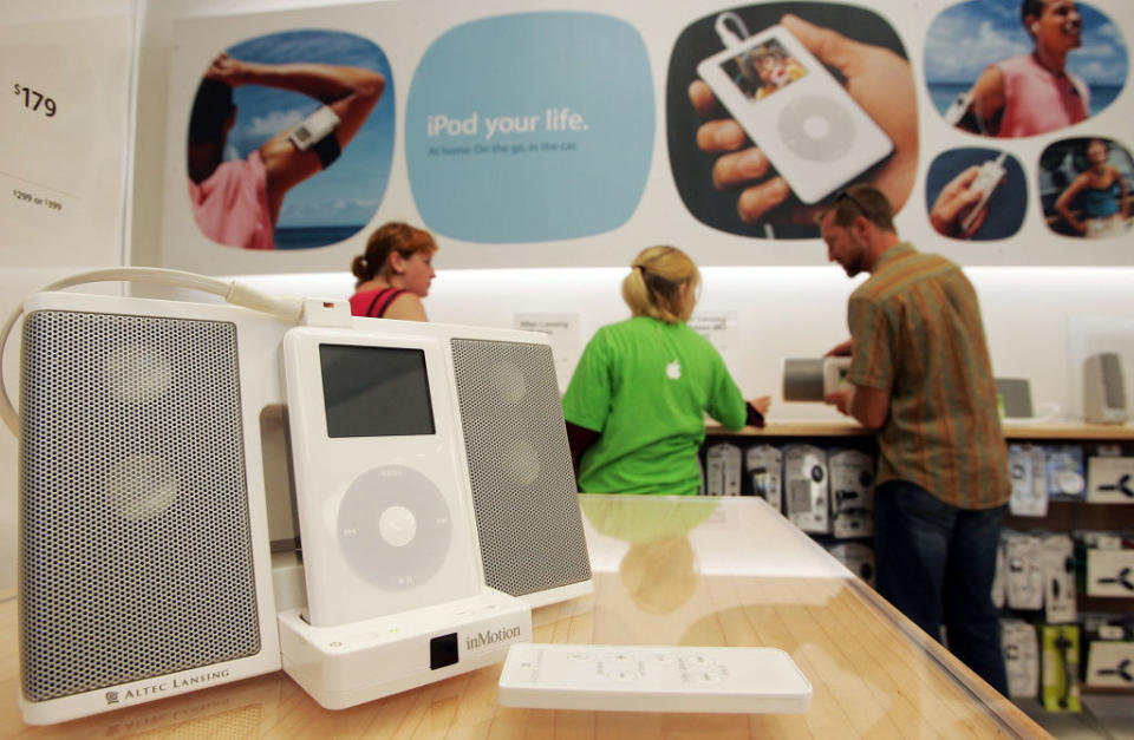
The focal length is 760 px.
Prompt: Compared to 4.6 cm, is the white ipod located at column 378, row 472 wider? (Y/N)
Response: Y

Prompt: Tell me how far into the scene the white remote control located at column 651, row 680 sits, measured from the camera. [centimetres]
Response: 22.6 cm

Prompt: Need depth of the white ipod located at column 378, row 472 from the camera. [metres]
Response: 0.266 m

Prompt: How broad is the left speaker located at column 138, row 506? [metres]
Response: 0.073 m

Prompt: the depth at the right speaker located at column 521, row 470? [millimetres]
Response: 320 mm

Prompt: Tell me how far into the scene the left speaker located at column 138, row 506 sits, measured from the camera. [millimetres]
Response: 231 mm

